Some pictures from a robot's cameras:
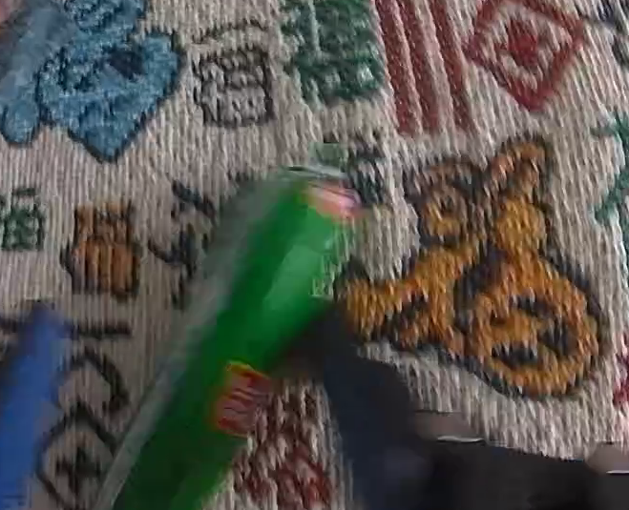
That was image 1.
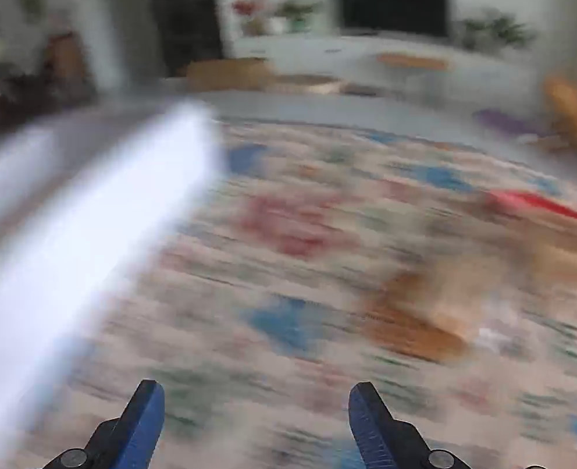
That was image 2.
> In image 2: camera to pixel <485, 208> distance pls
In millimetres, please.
Around 365 mm.
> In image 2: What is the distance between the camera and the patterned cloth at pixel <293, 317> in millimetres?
The patterned cloth at pixel <293, 317> sits about 260 mm away.
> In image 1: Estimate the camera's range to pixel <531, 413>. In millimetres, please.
Somewhere near 124 mm.
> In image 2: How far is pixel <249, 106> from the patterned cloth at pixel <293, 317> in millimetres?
roughly 2333 mm
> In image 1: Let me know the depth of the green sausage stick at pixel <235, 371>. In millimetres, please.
It's 110 mm away.
